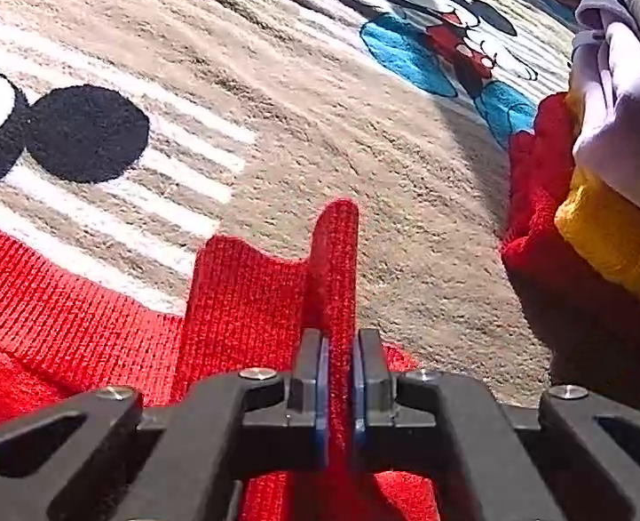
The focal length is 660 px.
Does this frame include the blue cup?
No
